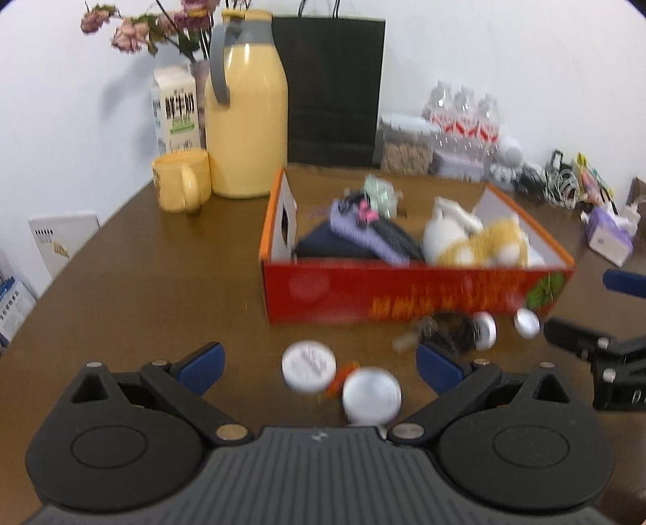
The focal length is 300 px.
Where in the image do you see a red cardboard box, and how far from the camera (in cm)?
[404,295], 24.2 cm

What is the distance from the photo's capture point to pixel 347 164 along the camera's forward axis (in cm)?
57.8

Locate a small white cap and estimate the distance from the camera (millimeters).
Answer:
(527, 322), 259 millimeters

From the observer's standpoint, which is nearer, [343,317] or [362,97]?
[343,317]

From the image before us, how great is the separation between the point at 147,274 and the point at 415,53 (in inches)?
26.70

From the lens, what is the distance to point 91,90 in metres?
0.53

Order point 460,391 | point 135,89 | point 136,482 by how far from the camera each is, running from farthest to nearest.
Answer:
1. point 135,89
2. point 460,391
3. point 136,482

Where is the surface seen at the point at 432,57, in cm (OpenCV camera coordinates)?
(25.3, -48.3, 52.6)

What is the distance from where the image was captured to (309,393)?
0.21 m

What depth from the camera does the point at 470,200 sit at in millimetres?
436

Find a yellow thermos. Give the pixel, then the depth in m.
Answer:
(246,116), 0.398 m

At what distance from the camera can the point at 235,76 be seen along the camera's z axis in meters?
0.36

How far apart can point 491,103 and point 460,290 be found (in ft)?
1.93

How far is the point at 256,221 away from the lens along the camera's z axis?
1.348 feet

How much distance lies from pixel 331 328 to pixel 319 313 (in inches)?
0.81

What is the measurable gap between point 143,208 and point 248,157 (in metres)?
0.20

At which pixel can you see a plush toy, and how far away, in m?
(477,238), 0.260 m

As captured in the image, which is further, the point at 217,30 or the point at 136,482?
the point at 217,30

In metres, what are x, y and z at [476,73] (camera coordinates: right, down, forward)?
(0.371, -0.469, 0.536)

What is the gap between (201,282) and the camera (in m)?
0.30

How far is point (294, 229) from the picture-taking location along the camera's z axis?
1.263ft
